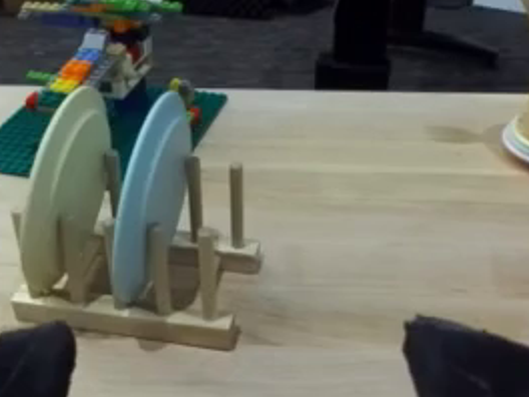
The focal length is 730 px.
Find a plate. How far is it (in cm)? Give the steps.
Location: (153, 195)
Endpoints: (123, 302), (179, 97)
Apparent size = √((179 − 123)² + (302 − 97)²) = 213 px
True size ≈ 10.9 cm
Depth = focal length × true size ÷ apparent size = 730 × 10.9 ÷ 213 = 37.4 cm
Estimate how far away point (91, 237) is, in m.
0.442
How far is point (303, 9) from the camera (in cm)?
313.4
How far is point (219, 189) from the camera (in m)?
0.522
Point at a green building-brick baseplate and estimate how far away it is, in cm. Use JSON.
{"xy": [7, 153], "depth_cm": 55.8}
